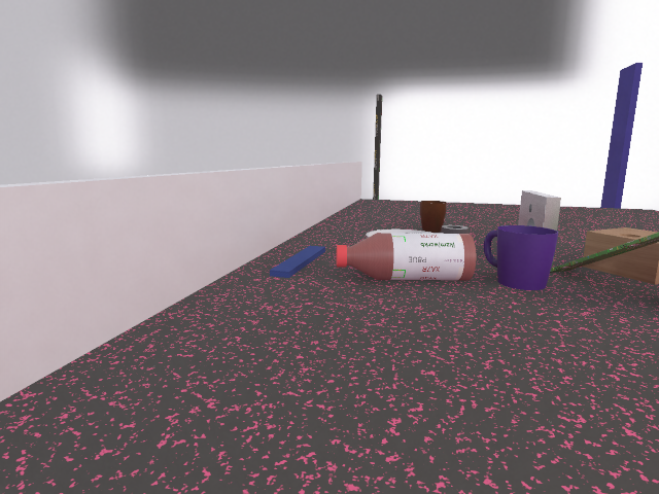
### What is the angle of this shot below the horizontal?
Approximately 12 deg

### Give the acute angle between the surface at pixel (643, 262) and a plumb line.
Approximately 0 deg

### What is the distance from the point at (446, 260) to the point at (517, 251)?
Approximately 9 centimetres

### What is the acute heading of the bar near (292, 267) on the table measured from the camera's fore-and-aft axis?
Approximately 16 deg

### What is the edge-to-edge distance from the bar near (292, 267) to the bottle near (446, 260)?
Approximately 6 centimetres

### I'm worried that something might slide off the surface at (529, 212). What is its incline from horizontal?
Approximately 88 deg

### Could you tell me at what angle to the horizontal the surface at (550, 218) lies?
Approximately 90 deg

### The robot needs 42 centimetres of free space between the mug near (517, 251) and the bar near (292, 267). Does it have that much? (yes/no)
No

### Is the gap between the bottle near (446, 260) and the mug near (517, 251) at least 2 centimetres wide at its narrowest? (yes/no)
Yes

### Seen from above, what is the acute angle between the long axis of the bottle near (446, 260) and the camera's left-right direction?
Approximately 1 deg

